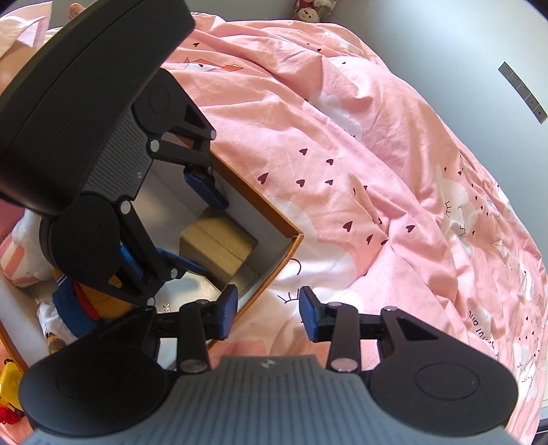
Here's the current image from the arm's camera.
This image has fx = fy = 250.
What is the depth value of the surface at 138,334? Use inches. 2.7
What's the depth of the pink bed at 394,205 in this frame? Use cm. 35.1
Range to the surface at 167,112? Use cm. 13.7
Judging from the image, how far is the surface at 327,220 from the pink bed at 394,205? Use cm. 13.3
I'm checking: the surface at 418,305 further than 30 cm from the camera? Nope
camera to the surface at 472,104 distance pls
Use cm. 109.8
